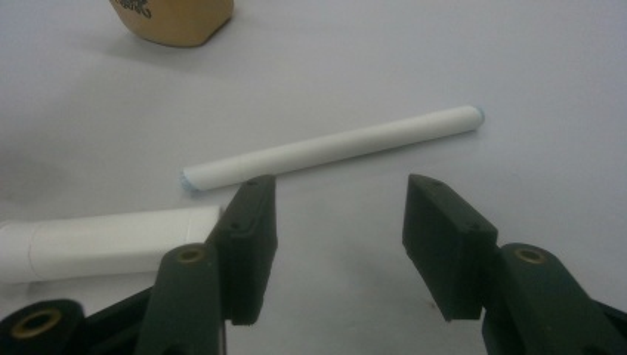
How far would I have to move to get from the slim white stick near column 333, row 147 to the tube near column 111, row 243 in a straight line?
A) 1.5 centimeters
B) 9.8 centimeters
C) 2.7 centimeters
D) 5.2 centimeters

B

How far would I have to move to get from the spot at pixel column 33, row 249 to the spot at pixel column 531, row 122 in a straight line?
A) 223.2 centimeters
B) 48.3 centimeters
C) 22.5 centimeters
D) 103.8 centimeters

C

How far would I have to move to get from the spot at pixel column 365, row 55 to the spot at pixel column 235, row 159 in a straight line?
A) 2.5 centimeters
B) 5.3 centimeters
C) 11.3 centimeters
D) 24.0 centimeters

C

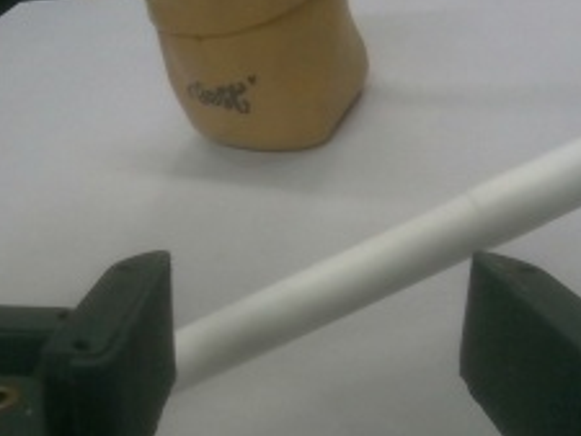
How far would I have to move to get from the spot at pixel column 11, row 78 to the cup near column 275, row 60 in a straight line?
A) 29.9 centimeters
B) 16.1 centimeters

A

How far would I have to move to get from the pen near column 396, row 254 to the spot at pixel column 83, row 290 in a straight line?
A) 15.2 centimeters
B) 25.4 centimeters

A

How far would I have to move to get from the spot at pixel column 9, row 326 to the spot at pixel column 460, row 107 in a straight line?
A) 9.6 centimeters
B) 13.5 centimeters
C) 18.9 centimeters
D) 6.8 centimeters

C

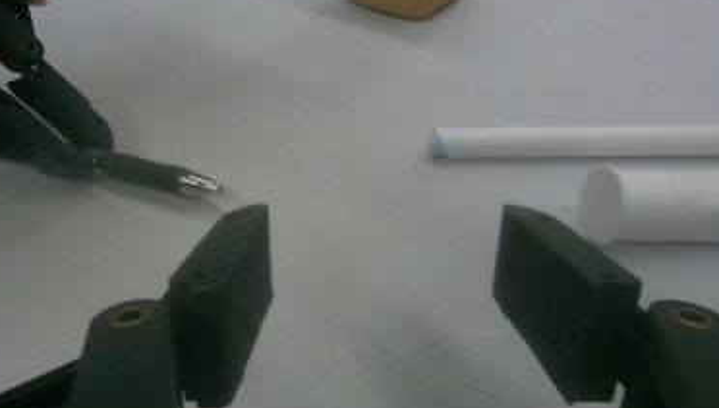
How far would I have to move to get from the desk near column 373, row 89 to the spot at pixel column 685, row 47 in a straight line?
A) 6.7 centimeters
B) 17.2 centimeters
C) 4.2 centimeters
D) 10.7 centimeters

B

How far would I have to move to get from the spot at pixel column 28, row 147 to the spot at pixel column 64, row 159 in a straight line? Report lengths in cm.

1.3 centimeters

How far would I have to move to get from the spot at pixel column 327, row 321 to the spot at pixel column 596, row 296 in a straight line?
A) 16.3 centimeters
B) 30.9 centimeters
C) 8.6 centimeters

C

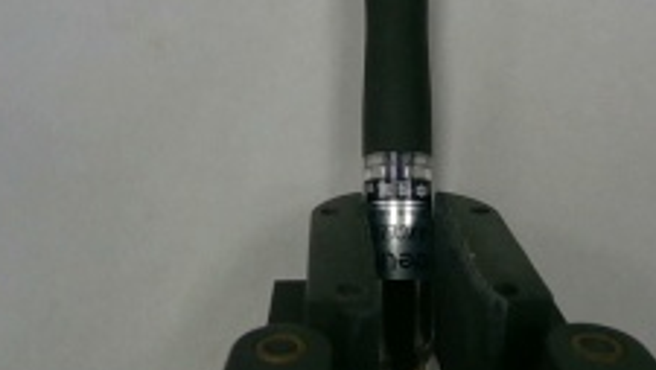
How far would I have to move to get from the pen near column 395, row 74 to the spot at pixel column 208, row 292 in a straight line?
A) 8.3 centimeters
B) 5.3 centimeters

B

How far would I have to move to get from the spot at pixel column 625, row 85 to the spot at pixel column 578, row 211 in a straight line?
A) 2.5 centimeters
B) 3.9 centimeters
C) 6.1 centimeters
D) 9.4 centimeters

A

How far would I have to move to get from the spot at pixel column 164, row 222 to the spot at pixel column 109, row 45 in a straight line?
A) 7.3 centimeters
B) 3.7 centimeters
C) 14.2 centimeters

B

